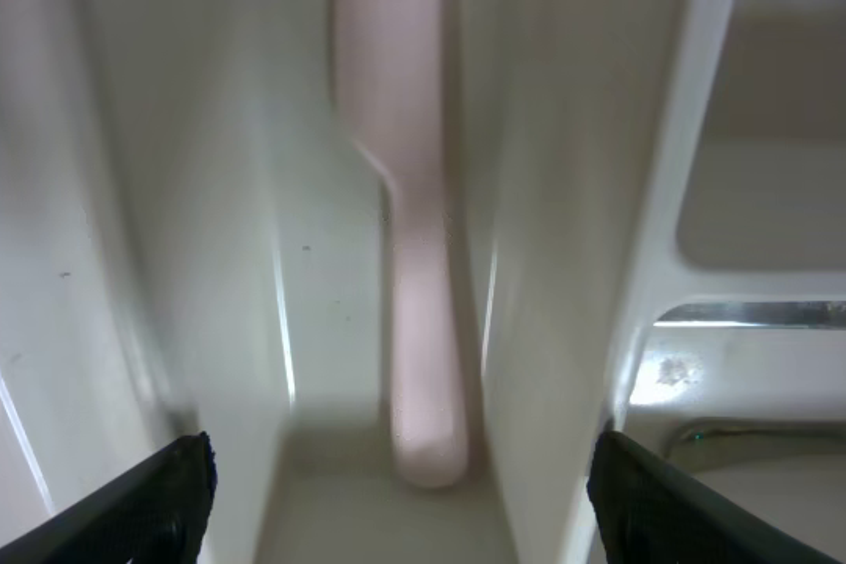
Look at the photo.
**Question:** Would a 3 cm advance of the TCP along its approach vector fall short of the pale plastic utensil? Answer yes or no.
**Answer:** Yes.

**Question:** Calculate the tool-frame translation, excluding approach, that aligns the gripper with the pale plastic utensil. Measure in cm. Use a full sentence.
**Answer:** The sideways and vertical offset from the gripper's axis to the pale plastic utensil is 0 cm left and 7 cm up.

